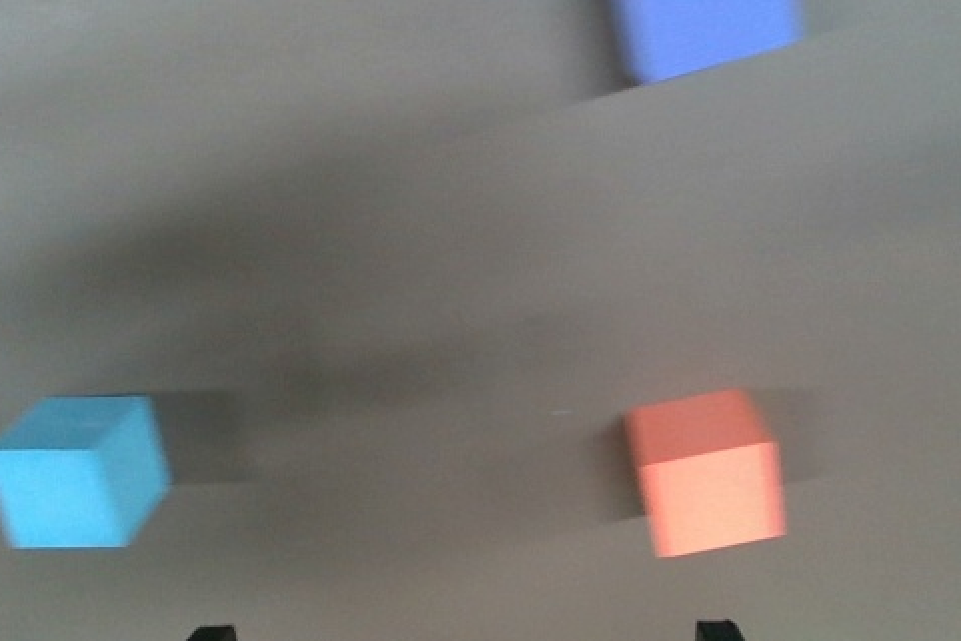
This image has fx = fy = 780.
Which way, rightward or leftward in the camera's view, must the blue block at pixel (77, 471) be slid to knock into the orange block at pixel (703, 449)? rightward
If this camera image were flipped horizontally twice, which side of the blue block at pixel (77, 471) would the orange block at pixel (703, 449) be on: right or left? right
